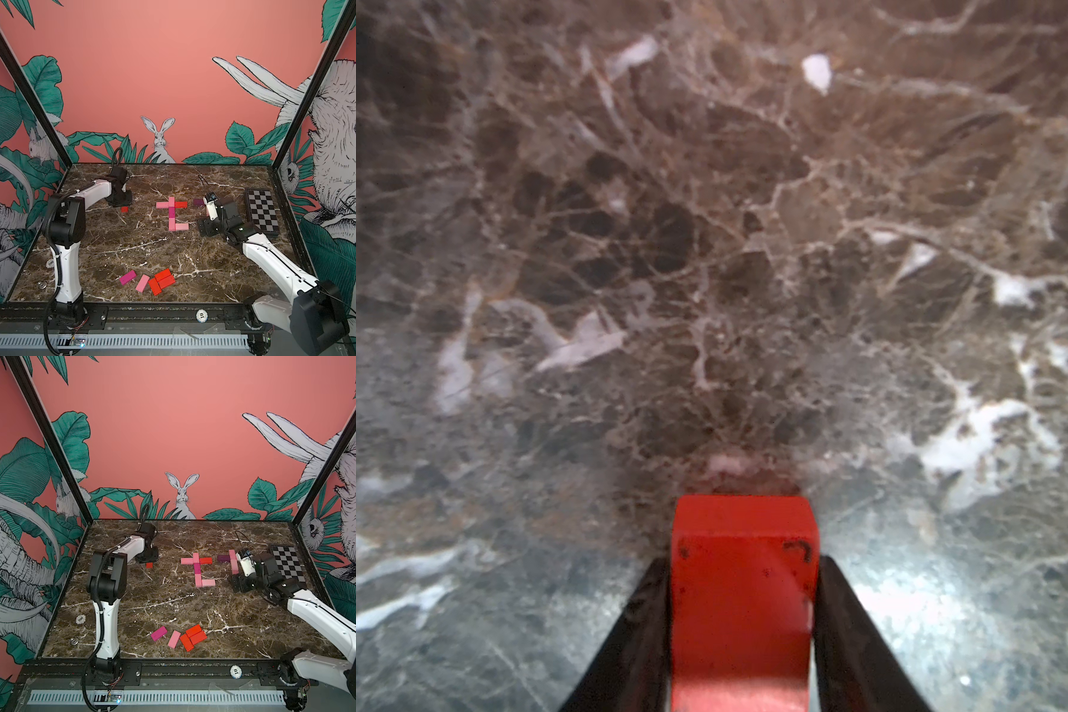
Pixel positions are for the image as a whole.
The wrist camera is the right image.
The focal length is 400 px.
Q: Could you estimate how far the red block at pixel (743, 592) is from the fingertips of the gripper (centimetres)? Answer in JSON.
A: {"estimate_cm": 1.4}
